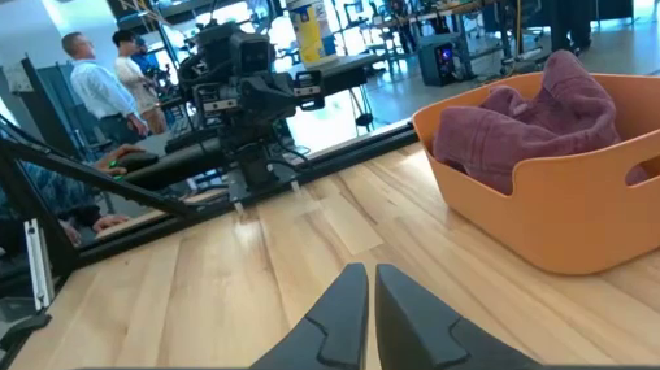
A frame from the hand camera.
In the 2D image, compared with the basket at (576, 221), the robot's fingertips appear lower.
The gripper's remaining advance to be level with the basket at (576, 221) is 21.8 cm.
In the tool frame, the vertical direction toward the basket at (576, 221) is down.
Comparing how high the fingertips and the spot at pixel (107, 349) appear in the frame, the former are higher.
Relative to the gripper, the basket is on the right.
